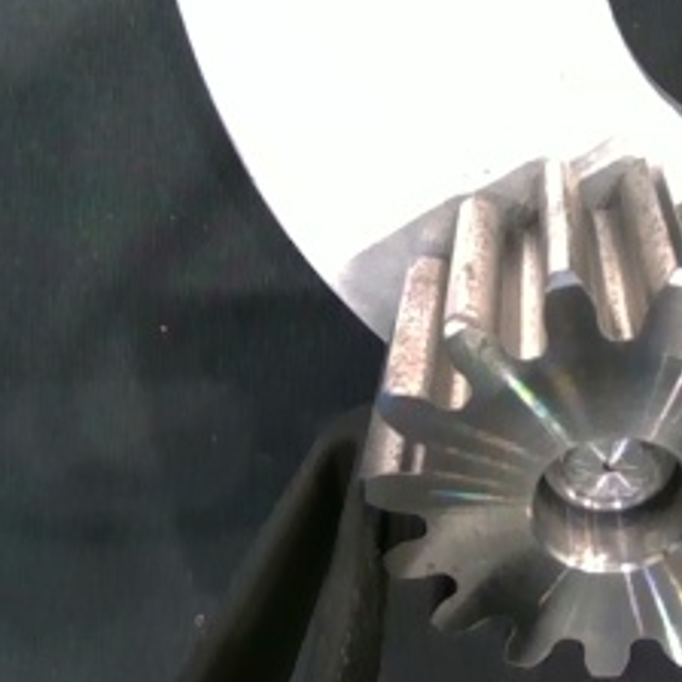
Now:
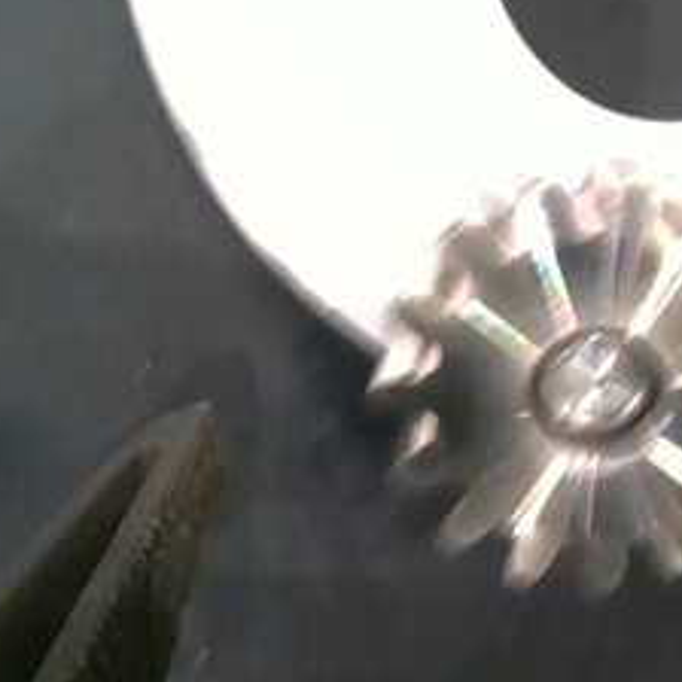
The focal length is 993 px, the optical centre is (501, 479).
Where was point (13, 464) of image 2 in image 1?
[4, 412]
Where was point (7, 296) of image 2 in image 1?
[2, 235]
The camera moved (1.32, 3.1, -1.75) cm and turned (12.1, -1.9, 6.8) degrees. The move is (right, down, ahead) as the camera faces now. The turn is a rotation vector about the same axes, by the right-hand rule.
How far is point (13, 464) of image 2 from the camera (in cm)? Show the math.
Same point in image 1: (4, 412)
Lens distortion: small
Corrected for the turn = (4, 412) rotated by (-12.1, 1.9, -6.8) degrees = (46, 679)
Shift in y = 679 − 464 = 215 px
Pixels from centre = 679 − 479 = 200 px
Depth = (focal length × move down − pixels from centre × move ahead) ÷ shift = (993 × 3.1 − 200 × (-1.75)) ÷ 215 = (3078.3 − (-350)) ÷ 215 = 3428.3 ÷ 215 = 15.9 cm
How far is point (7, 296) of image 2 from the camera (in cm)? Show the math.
Same point in image 1: (2, 235)
Lens distortion: small
Corrected for the turn = (2, 235) rotated by (-12.1, 1.9, -6.8) degrees = (41, 507)
Shift in y = 507 − 296 = 211 px
Pixels from centre = 507 − 479 = 28 px
Depth = (focal length × move down − pixels from centre × move ahead) ÷ shift = (993 × 3.1 − 28 × (-1.75)) ÷ 211 = (3078.3 − (-49)) ÷ 211 = 3127.3 ÷ 211 = 14.8 cm
